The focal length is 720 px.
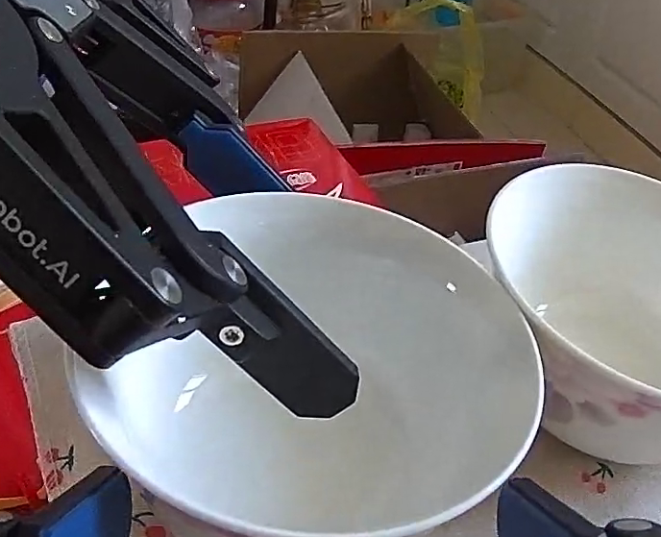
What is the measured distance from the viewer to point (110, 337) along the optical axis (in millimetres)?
111

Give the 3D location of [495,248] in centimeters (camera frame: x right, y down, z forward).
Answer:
(4.3, -0.6, 18.5)

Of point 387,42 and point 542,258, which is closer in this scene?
point 542,258

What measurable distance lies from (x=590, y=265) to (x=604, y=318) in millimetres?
23

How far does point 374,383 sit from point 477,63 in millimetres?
1174

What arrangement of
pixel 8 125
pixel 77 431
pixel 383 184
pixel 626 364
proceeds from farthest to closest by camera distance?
1. pixel 383 184
2. pixel 626 364
3. pixel 77 431
4. pixel 8 125

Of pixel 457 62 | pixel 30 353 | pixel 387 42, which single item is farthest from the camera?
pixel 457 62

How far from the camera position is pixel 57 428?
0.20 meters

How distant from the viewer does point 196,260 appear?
12.3cm

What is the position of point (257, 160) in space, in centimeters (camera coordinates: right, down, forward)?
(-2.2, -3.3, 21.9)

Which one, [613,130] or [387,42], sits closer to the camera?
[387,42]

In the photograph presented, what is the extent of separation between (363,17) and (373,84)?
330 mm

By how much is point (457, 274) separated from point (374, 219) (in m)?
0.03

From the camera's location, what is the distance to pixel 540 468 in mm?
206

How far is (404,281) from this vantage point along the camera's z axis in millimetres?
183

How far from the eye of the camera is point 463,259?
0.18 m

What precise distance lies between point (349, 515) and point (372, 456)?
0.055 ft

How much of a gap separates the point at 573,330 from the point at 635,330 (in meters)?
0.02

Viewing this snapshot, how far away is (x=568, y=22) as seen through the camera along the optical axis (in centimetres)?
156.4

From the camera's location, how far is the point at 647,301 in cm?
24.3

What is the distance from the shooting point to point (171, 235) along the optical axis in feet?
0.40

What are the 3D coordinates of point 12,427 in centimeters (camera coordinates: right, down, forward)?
(-17.0, 8.3, 35.0)

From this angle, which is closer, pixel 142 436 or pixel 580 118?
pixel 142 436
